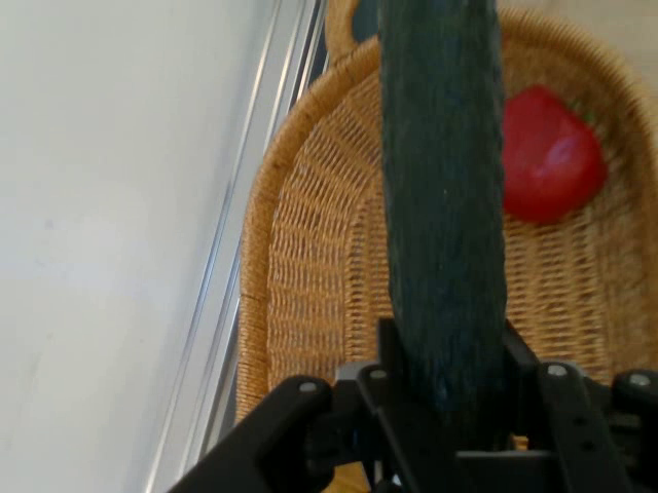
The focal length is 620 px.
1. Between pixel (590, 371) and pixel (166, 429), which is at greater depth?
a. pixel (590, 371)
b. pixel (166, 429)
b
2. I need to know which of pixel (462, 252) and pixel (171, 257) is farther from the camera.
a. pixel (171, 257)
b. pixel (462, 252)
a
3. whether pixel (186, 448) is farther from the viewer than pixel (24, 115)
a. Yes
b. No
a
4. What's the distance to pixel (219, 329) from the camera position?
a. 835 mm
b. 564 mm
b
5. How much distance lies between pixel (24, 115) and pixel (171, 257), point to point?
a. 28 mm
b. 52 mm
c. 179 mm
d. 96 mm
c
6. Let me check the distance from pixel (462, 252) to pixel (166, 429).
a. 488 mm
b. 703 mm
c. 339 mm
a
